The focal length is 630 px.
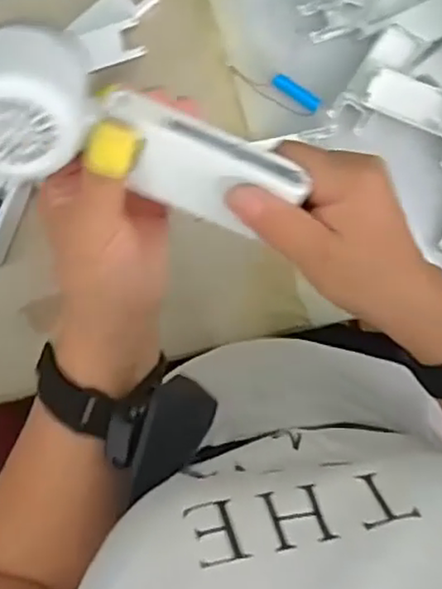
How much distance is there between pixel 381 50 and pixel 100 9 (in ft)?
0.892

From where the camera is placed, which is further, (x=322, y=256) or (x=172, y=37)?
(x=172, y=37)

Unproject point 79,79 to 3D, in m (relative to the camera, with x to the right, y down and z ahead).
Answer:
(-0.067, -0.102, 0.283)

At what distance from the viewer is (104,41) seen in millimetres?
585

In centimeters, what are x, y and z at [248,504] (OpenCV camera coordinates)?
(1.0, 8.4, 27.9)

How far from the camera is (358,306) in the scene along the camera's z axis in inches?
12.99

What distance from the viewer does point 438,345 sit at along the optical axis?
1.116 ft

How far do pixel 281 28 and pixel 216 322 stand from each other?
0.968 feet

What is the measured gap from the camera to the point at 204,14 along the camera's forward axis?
23.56 inches

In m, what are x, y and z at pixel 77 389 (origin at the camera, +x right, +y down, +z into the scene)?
(-0.076, 0.049, 0.337)

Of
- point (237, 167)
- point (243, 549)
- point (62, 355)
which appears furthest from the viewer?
point (62, 355)

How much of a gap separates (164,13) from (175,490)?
0.475 metres

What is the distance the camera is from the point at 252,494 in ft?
0.927

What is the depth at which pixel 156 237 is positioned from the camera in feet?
1.116

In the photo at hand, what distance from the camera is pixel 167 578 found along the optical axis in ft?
0.848

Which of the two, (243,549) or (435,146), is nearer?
(243,549)

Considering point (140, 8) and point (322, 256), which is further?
point (140, 8)

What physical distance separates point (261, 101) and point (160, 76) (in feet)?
0.338

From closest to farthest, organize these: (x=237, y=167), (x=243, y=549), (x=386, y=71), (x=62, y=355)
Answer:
(x=243, y=549)
(x=237, y=167)
(x=62, y=355)
(x=386, y=71)

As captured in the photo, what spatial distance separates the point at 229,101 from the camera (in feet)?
1.963

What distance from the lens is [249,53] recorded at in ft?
1.962

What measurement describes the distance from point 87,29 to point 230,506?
478 mm

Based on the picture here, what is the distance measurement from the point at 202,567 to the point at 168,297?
36.2cm
